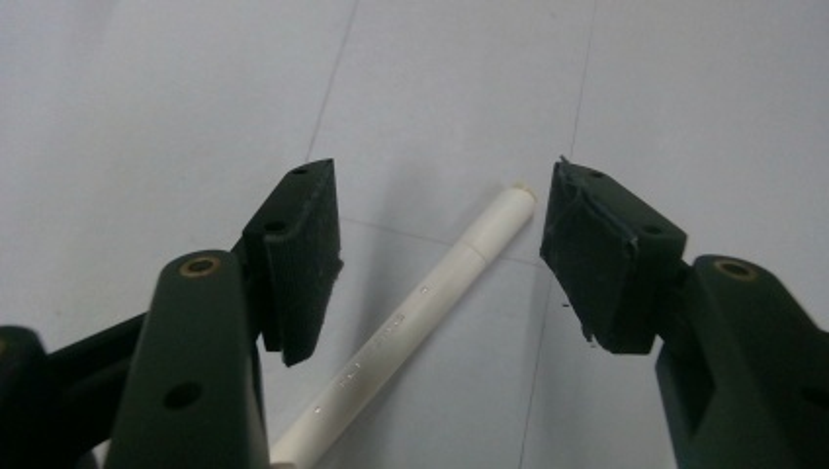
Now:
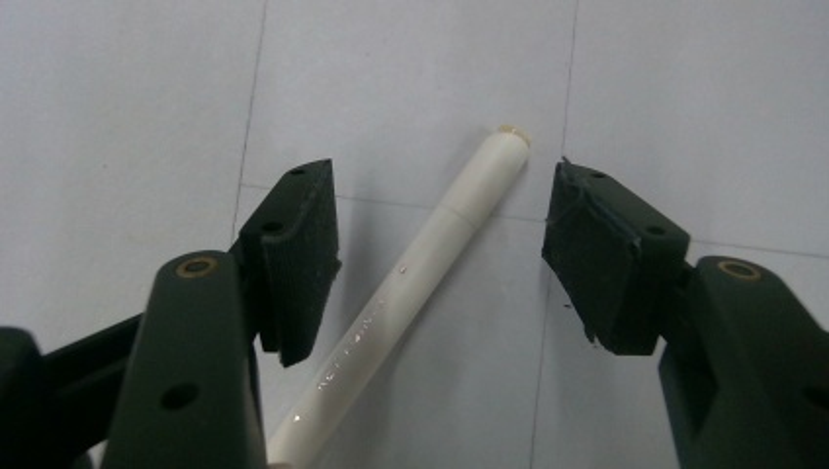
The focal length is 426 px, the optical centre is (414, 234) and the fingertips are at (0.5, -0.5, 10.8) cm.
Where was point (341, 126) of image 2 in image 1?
[382, 169]
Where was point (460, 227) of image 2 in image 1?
[474, 259]
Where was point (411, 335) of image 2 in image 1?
[422, 350]
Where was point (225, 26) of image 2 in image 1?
[299, 81]
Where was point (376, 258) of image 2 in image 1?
[400, 281]
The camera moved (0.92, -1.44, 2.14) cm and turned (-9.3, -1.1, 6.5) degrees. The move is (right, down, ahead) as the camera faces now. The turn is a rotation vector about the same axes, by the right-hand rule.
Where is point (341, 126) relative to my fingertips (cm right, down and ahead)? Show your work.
In image 1: (382, 169)
Lens distortion: small
Corrected for the turn = (382, 169) rotated by (9.3, 1.1, -6.5) degrees = (378, 100)
Disparity in x = 378 - 341 = 37 px
Pixels from centre = 378 - 414 = -36 px
Depth = (focal length · move right - pixels from centre · move ahead) / disparity = (426 · 0.92 - (-36) · 2.14) / 37 = (391.92 - (-77.04)) / 37 = 468.96 / 37 = 12.7 cm
Right of the camera = (x - centre x) · depth / focal length = (341 - 414) · 12.7 / 426 = -2.2 cm
Down from the camera = (y - centre y) · depth / focal length = (126 - 234) · 12.7 / 426 = -3.2 cm
From the fingertips = (right, down, depth) - fingertips = (-2.2, -3.2, 12.7) - (0.5, -0.5, 10.8) = (-2.7, -2.7, 1.9) cm
If I closed now, would that point be between the fingertips? no
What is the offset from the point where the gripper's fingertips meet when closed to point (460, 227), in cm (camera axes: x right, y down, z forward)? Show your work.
In image 1: (474, 259)
Lens distortion: small
Corrected for the turn = (474, 259) rotated by (9.3, 1.1, -6.5) degrees = (481, 182)
Disparity in y = 182 - 227 = -45 px
Pixels from centre = 182 - 234 = -52 px
Depth = (focal length · move down - pixels from centre · move ahead) / disparity = (426 · (-1.44) - (-52) · 2.14) / (-45) = (-613.44 - (-111.28)) / (-45) = -502.16 / (-45) = 11.2 cm
Right of the camera = (x - centre x) · depth / focal length = (460 - 414) · 11.2 / 426 = 1.2 cm
Down from the camera = (y - centre y) · depth / focal length = (227 - 234) · 11.2 / 426 = -0.2 cm
From the fingertips = (right, down, depth) - fingertips = (1.2, -0.2, 11.2) - (0.5, -0.5, 10.8) = (0.7, 0.3, 0.4) cm
If I closed now, would that point be between the fingertips? yes
